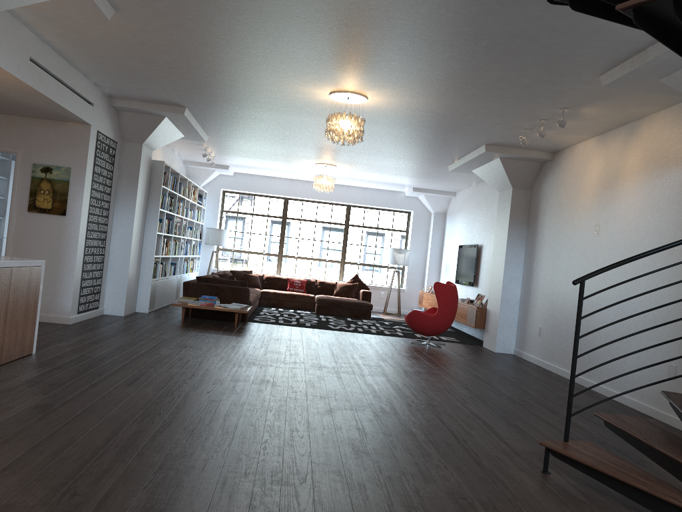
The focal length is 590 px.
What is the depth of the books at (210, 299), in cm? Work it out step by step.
Endpoints: (198, 298), (219, 300)
Real span ≈ 34.3 cm
Apparent span = √((219 − 198)² + (300 − 298)²) = 21 px
Depth = focal length × real span / apparent span = 590 × 34.3 / 21 = 963.7 cm
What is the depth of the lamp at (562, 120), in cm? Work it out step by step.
Endpoints: (563, 107), (561, 128)
Real span ≈ 21.4 cm
Apparent span = √((563 − 561)² + (128 − 107)²) = 21 px
Depth = focal length × real span / apparent span = 590 × 21.4 / 21 = 601.2 cm
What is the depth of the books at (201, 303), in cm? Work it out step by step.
Endpoints: (187, 302), (214, 304)
Real span ≈ 40.1 cm
Apparent span = √((214 − 187)² + (304 − 302)²) = 27 px
Depth = focal length × real span / apparent span = 590 × 40.1 / 27 = 876.3 cm
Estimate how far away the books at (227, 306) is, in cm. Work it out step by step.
Endpoints: (215, 305), (243, 306)
Real span ≈ 42.5 cm
Apparent span = √((243 − 215)² + (306 − 305)²) = 28 px
Depth = focal length × real span / apparent span = 590 × 42.5 / 28 = 895.5 cm
